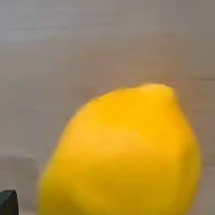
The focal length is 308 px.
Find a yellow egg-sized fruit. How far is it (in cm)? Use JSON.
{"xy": [121, 184], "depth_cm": 7.8}
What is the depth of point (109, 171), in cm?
7.8
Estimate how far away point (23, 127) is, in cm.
13.0
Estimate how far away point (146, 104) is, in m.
0.085
